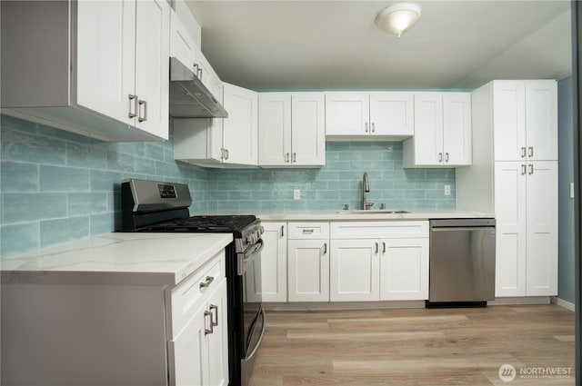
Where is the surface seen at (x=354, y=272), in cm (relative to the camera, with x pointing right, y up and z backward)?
(59, -75, -270)

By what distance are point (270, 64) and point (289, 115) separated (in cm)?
52

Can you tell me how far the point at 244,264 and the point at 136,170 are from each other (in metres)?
0.97

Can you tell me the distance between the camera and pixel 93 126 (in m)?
1.29

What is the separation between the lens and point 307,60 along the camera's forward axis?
2.64 m

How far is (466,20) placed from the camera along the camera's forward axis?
6.75 feet

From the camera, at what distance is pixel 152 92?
1.33 meters

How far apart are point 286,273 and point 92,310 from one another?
1960mm

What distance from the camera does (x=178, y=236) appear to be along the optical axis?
4.75ft

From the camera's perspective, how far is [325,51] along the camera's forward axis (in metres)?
2.47

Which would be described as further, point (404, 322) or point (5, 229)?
point (404, 322)

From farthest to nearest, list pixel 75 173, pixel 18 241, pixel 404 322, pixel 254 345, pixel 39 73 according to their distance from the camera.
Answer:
pixel 404 322 > pixel 254 345 > pixel 75 173 > pixel 18 241 > pixel 39 73

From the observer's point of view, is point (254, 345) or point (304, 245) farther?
point (304, 245)

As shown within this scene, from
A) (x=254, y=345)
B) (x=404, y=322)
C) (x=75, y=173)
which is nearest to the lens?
(x=75, y=173)

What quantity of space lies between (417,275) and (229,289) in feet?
6.44

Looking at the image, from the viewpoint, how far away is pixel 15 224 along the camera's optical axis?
1041mm

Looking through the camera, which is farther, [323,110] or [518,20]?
[323,110]

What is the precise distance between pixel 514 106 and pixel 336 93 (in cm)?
170

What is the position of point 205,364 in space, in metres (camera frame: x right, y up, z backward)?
(-0.34, -0.69, -1.15)

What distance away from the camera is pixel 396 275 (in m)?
2.71

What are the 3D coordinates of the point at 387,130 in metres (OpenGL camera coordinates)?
(1.02, 0.66, -3.01)

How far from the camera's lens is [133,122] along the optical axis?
46.6 inches

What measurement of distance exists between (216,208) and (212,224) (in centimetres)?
161
